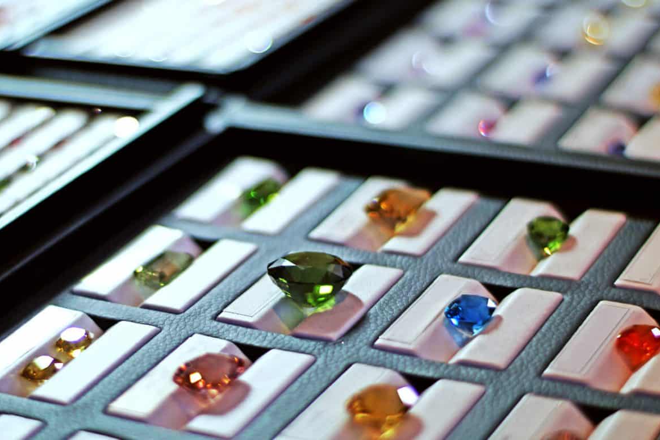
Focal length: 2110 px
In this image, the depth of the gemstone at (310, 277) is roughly 33 cm.
